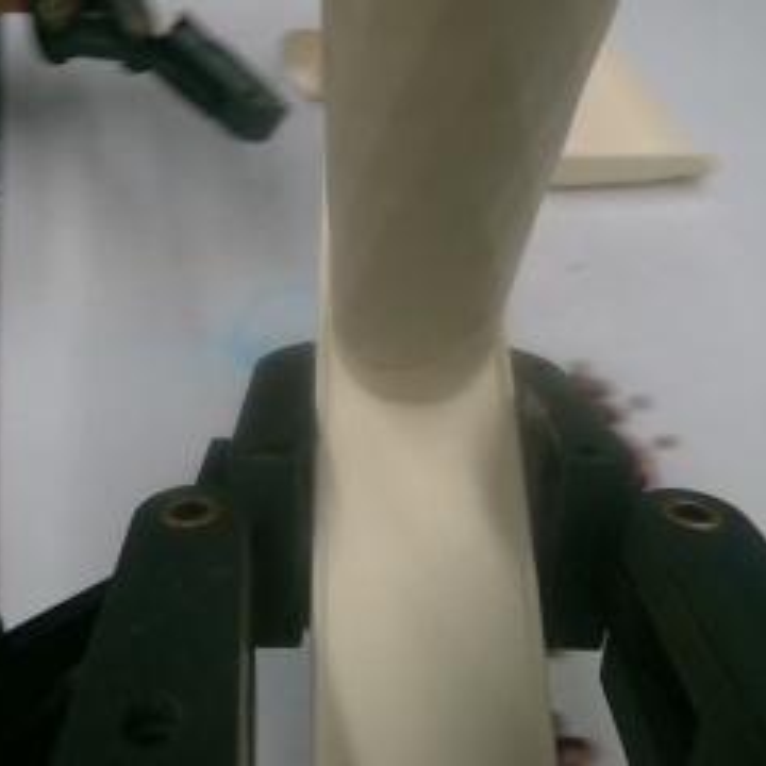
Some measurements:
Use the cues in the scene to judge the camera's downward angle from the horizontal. 54°.
